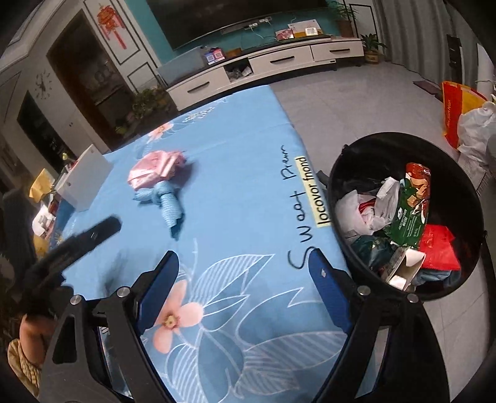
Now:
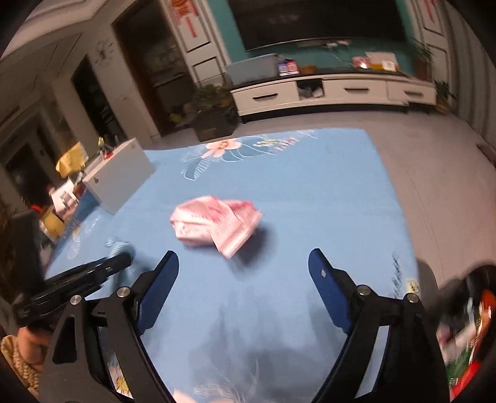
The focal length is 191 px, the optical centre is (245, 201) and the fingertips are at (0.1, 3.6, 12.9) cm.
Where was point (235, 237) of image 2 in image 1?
[166, 165]
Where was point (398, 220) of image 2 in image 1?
[286, 128]
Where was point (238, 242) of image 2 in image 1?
[168, 169]
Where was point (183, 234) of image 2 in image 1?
[138, 185]
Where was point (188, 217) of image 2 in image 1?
[139, 173]
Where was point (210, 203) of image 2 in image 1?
[151, 156]
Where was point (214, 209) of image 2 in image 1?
[154, 159]
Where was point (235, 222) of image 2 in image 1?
[166, 157]
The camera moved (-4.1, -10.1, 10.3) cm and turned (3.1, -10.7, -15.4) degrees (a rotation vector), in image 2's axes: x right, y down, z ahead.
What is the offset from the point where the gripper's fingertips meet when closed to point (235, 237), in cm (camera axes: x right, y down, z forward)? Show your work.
In image 1: (166, 165)
Lens distortion: too large to triangulate
Estimated depth ~ 18.7 cm
Right of the camera = (x - centre x) * depth / focal length = (235 - 245) * 18.7 / 191 = -1.0 cm
Down from the camera = (y - centre y) * depth / focal length = (237 - 201) * 18.7 / 191 = 3.5 cm
Offset = (right, down, depth) - fingertips = (-1.0, 3.5, 18.7) - (0.1, 3.6, 12.9) = (-1.1, -0.1, 5.8) cm
Between the fingers? no
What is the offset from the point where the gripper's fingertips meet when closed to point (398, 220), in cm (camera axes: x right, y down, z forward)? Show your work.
In image 1: (286, 128)
Lens distortion: too large to triangulate
Estimated depth ~ 18.2 cm
Right of the camera ~ 19.1 cm
Down from the camera ~ 2.5 cm
Offset = (right, down, depth) - fingertips = (19.1, 2.5, 18.2) - (0.1, 3.6, 12.9) = (19.0, -1.1, 5.3) cm
Between the fingers? no
